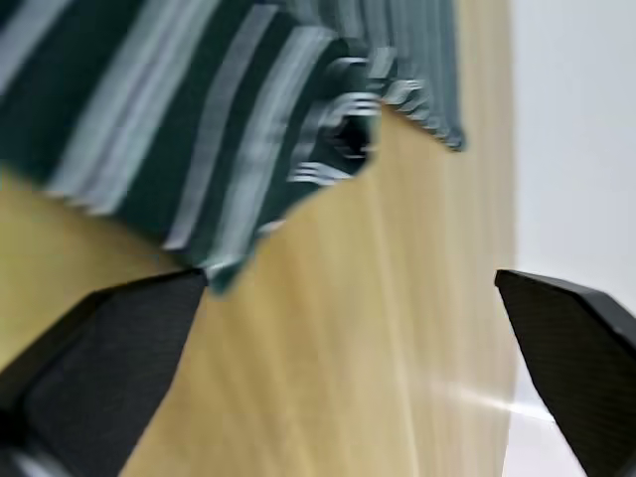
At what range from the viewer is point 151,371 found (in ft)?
0.224

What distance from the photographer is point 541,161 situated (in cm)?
58.7

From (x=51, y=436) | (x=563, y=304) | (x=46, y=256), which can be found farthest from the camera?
(x=46, y=256)

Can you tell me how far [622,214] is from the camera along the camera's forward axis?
54.8cm

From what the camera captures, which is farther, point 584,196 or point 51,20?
point 584,196

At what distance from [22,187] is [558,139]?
2.411 feet

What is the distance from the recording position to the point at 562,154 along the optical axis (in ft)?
1.859

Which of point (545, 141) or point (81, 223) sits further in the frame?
point (545, 141)

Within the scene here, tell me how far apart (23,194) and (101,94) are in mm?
37

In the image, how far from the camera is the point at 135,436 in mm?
63

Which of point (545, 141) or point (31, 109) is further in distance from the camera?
point (545, 141)

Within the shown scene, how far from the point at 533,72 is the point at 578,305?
2.202 feet

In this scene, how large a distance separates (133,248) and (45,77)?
54 millimetres

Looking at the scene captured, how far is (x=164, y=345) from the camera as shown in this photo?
73 mm

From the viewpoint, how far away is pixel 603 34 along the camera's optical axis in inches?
18.51

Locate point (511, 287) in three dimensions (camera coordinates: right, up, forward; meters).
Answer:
(0.054, -0.009, 0.088)

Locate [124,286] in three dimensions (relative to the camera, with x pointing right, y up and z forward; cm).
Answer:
(-4.2, -0.7, 6.3)

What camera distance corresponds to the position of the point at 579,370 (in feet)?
0.204

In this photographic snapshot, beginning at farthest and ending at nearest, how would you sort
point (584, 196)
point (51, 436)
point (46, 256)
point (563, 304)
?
point (584, 196), point (46, 256), point (563, 304), point (51, 436)

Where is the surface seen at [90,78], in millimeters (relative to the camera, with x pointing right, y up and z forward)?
(-68, 52, 88)

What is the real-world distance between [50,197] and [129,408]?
71 mm

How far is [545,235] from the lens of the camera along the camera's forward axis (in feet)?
2.047
